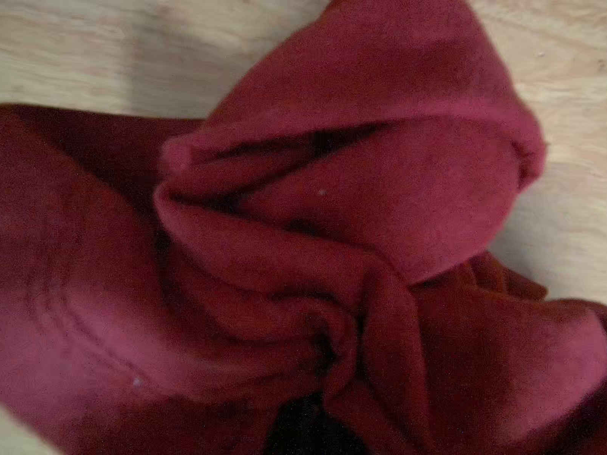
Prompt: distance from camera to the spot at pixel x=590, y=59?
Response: 10.4 centimetres

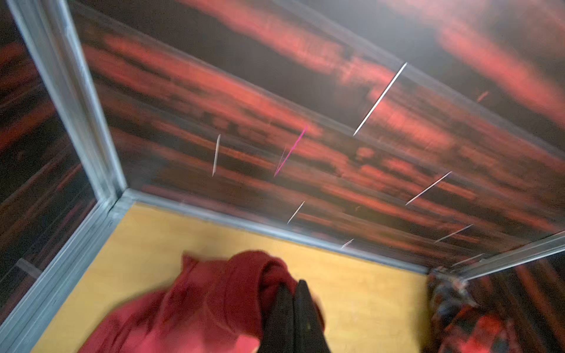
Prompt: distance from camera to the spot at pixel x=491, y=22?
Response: 23.2 centimetres

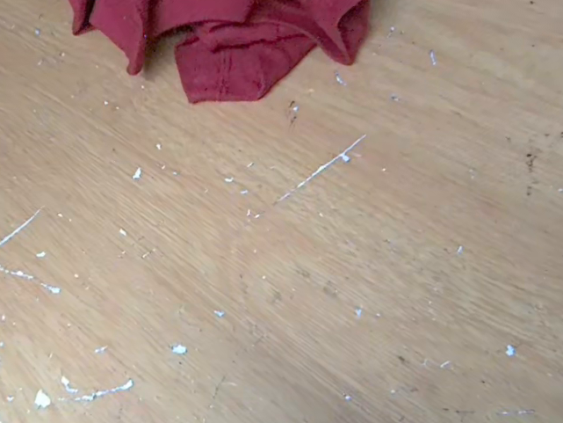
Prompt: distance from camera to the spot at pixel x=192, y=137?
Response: 34.2 centimetres

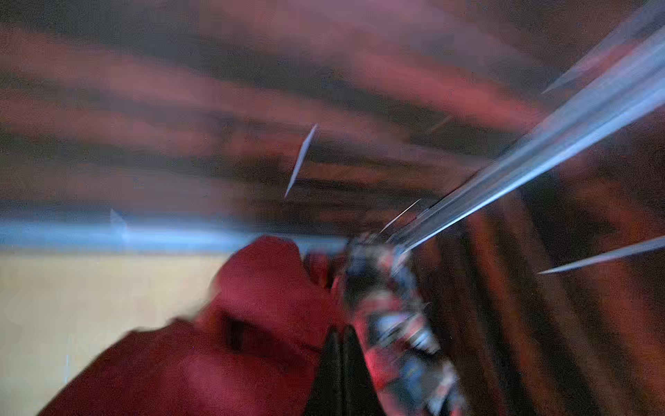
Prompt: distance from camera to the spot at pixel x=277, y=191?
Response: 30.4 centimetres

